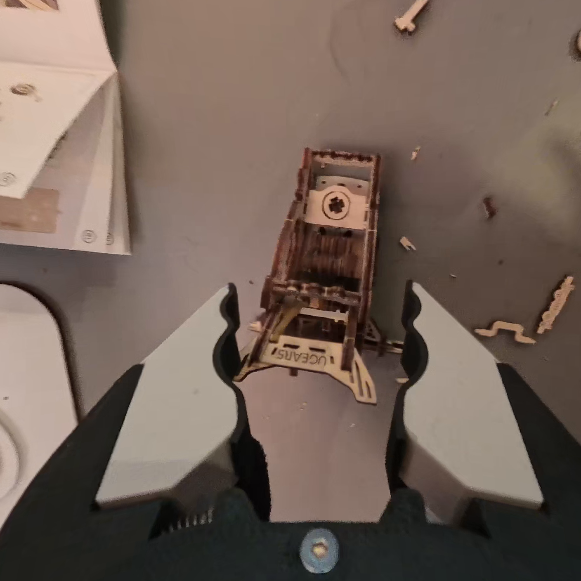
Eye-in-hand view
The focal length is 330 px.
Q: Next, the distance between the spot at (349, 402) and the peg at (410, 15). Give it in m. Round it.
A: Estimated: 0.19 m.
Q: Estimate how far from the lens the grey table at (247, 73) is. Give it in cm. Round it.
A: The grey table at (247, 73) sits about 17 cm away.
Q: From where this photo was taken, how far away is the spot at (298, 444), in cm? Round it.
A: Roughly 20 cm.
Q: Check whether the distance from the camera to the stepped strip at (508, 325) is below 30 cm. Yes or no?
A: yes
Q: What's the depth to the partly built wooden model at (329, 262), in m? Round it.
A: 0.15 m or so.
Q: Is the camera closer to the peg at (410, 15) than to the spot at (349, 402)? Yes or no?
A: yes
